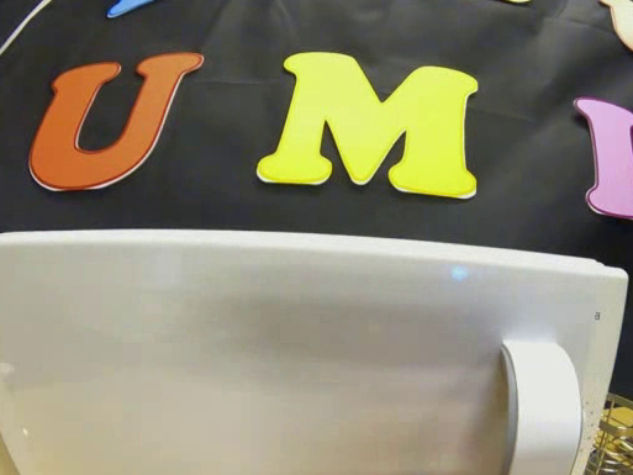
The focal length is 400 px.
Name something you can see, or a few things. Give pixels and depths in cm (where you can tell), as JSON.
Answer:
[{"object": "wire holder", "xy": [617, 455]}, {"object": "handle", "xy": [539, 437], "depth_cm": 9.3}]

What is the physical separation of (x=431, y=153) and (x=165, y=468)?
22.13 inches

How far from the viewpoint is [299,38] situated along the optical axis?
0.614 metres

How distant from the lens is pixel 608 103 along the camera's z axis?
595mm

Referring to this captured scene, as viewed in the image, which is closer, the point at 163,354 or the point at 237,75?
the point at 163,354

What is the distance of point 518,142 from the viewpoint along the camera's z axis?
57.9cm

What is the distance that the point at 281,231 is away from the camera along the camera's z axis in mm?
556

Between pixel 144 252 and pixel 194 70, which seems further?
pixel 194 70

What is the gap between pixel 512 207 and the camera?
556 millimetres

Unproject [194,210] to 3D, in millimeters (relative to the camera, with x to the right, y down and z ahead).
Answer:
(-179, -51, 557)

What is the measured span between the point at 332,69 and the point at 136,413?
24.19 inches

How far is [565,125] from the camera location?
0.583m

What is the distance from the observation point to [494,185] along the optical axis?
564mm

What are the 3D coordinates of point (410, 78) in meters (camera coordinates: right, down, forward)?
(0.132, -0.308, 0.603)

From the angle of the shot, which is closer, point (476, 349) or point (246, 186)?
point (476, 349)

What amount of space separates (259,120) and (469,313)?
0.534 metres

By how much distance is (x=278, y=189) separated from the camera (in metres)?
0.564

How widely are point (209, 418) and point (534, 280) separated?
13.6 centimetres
